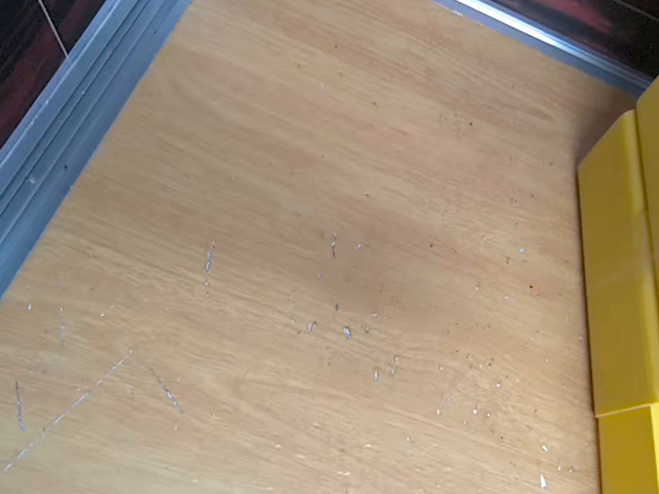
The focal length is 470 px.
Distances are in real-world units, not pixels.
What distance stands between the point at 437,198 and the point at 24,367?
293 mm

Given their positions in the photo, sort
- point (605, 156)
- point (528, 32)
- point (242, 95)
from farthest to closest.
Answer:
point (528, 32)
point (242, 95)
point (605, 156)

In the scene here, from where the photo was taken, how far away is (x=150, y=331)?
0.32m

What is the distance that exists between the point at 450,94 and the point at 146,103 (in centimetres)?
24.2

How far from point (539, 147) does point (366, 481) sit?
11.76 inches

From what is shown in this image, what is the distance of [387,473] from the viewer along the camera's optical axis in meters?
0.29

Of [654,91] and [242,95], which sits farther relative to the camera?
[242,95]

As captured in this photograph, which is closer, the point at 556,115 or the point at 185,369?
the point at 185,369

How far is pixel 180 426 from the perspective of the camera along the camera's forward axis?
11.54 inches

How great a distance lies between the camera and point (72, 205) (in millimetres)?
347

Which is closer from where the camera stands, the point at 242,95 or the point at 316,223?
the point at 316,223

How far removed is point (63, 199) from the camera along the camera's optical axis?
355 millimetres

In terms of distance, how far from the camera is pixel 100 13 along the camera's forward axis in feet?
1.45

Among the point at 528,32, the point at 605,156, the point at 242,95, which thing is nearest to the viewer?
the point at 605,156

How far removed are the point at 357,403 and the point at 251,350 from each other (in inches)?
3.02

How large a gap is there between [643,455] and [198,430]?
0.27 meters

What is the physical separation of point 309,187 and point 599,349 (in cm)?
24.1

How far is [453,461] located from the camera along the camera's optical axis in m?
0.29

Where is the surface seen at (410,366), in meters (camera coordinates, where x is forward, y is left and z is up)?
(0.318, -0.057, -0.078)

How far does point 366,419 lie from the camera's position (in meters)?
0.30

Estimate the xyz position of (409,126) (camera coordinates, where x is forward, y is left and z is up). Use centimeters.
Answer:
(40.0, -7.0, 9.1)

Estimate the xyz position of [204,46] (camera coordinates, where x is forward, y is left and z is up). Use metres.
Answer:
(0.413, 0.094, 0.145)

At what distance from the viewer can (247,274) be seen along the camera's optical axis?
0.34 metres
